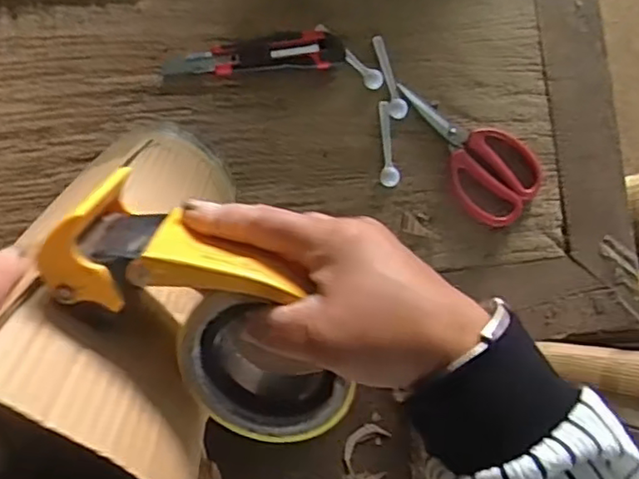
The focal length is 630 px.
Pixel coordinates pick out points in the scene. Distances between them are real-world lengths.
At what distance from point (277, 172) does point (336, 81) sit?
113 mm

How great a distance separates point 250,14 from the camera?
0.650 m

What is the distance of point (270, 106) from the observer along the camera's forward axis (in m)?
0.656

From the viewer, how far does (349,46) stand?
670 mm

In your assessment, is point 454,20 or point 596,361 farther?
point 596,361

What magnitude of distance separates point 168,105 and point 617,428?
1.692 feet

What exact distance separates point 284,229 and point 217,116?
1.258ft

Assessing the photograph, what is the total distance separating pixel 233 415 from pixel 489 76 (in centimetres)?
51.0

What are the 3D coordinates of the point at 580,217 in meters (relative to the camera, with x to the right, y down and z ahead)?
(0.291, -0.025, 0.702)

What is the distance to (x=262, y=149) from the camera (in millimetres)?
663

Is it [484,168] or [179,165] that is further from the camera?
[484,168]

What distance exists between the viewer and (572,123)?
70.6 centimetres

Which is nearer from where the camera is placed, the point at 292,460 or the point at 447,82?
the point at 447,82

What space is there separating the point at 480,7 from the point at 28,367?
0.610 metres

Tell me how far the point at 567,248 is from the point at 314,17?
37.5 centimetres

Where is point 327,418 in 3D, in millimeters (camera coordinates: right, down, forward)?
(4, 92, 323)

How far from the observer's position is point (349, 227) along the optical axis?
294 mm

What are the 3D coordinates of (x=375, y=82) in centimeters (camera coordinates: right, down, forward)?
(6.0, -16.7, 67.2)

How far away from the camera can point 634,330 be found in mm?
1065

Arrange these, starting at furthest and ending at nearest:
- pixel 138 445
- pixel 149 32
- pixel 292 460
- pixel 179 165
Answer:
pixel 292 460 > pixel 149 32 > pixel 179 165 > pixel 138 445

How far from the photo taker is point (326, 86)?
0.661 metres

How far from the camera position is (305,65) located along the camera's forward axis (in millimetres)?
654

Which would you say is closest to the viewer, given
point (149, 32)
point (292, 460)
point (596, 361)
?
point (149, 32)
